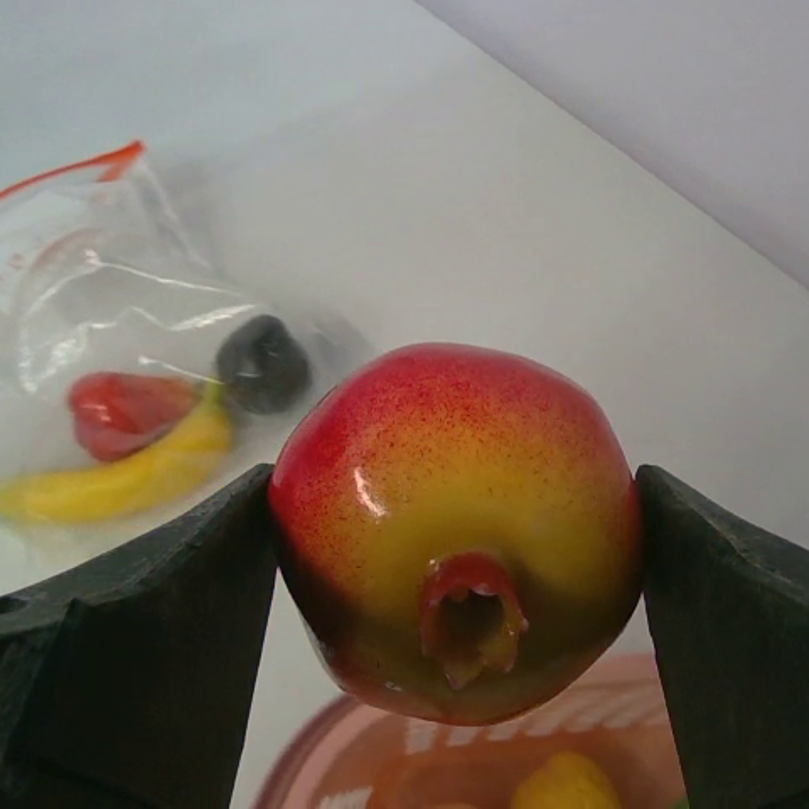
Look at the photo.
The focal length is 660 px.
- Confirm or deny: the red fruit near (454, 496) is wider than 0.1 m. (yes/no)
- no
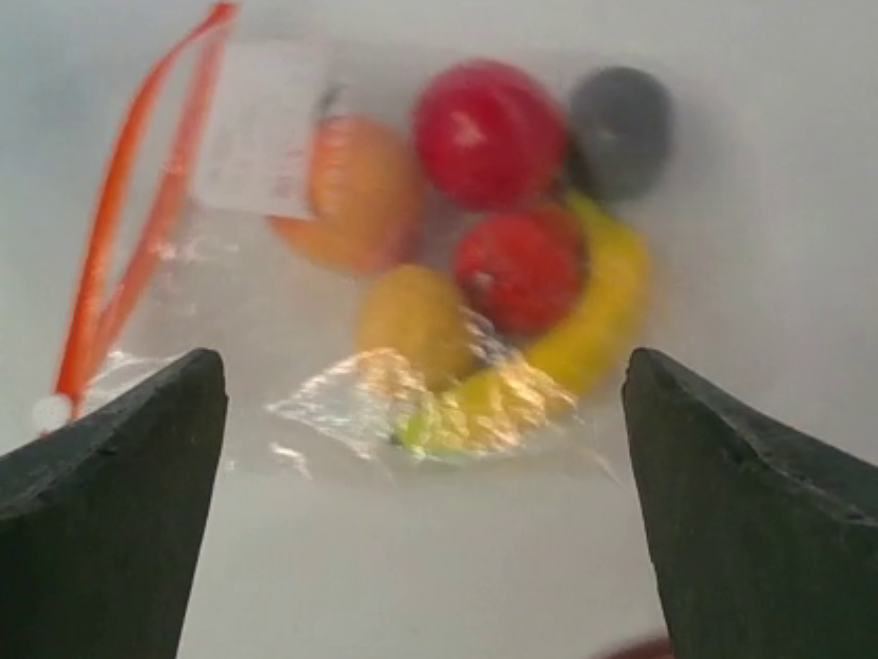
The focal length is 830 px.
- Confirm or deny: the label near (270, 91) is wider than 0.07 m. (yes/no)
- no
